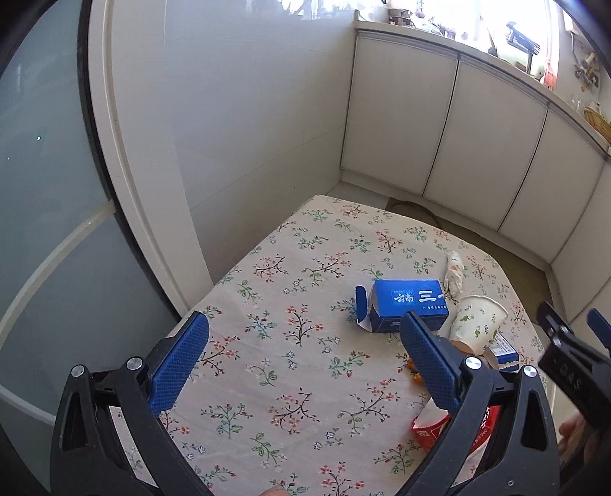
what's the gap in depth from pixel (153, 87) to pixel (450, 223)

by 78.2 centimetres

what's the gap in depth from pixel (174, 237) to pixel (312, 272)

by 10.8 centimetres

what's the gap in depth from pixel (443, 421) to pixel (217, 314)

by 13.9 centimetres

depth from camera for pixel (127, 189)

Somewhere near 16.8 centimetres.

Please compute the straight-line distance between pixel (450, 223) and pixel (174, 237).

Estimated: 106.6 centimetres.

What is the true 3D distance from pixel (217, 314) to pixel (127, 189)?

Around 19.6 centimetres, point to point.

Between pixel (312, 272) and pixel (153, 87), what's the distance?

Around 32.1 centimetres.

